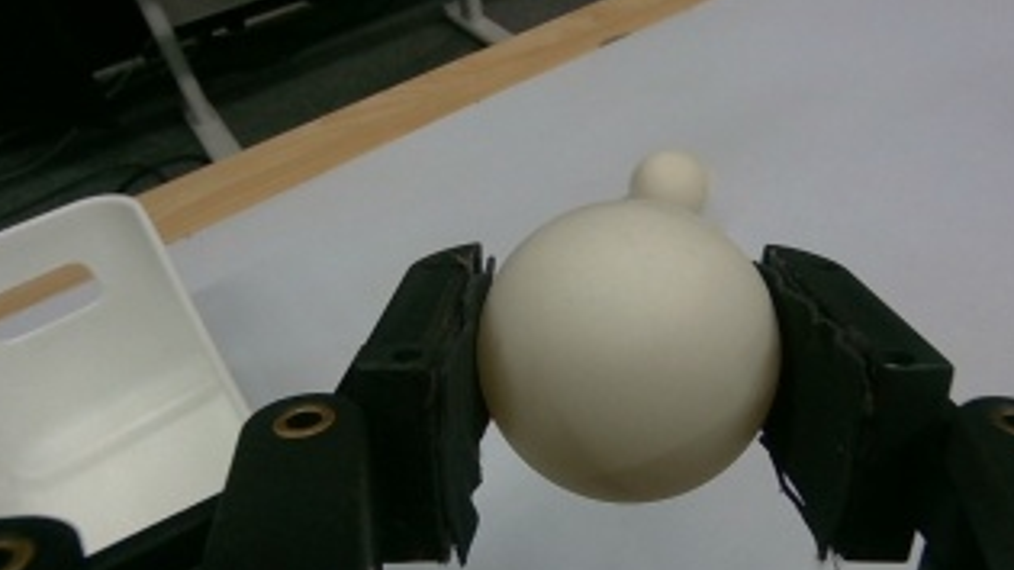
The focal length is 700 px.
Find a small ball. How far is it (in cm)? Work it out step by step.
Position in the image: (667, 175)
Edges: (637, 170), (706, 185)
Span in the image = √((706 - 637)² + (185 - 170)²) = 71 px
Actual span ≈ 3.5 cm
Distance = focal length · actual span / span in the image = 700 · 3.5 / 71 = 34.5 cm
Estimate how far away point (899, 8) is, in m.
0.527
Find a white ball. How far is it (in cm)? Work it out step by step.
Position in the image: (629, 336)
Edges: (478, 351), (777, 351)
Span in the image = 777 - 478 = 299 px
Actual span ≈ 3.8 cm
Distance = focal length · actual span / span in the image = 700 · 3.8 / 299 = 8.9 cm
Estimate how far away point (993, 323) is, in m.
0.309
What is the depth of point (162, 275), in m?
0.280
